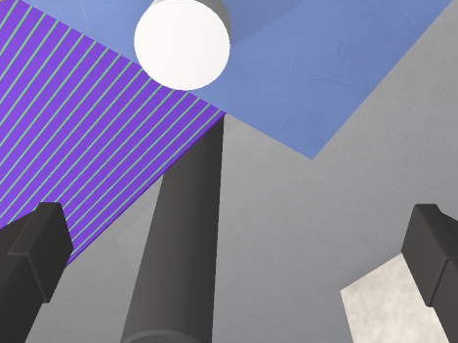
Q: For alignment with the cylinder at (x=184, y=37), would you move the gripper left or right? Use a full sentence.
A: With the gripper as reference, the cylinder at (x=184, y=37) sits to the left.
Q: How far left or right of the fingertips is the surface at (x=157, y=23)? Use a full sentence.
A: Taken left-right from the claw, the surface at (x=157, y=23) is located 4.0 centimeters to the left.
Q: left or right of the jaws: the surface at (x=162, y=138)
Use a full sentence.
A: The surface at (x=162, y=138) lies to the gripper's left.
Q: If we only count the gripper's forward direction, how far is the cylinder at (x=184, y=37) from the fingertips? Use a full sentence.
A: The gripper's remaining advance to be level with the cylinder at (x=184, y=37) is 11.5 centimeters.
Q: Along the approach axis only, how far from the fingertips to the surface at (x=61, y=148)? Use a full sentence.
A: The approach depth from the fingertips to the surface at (x=61, y=148) is about 15.3 centimeters.
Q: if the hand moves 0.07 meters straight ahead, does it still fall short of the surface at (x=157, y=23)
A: yes
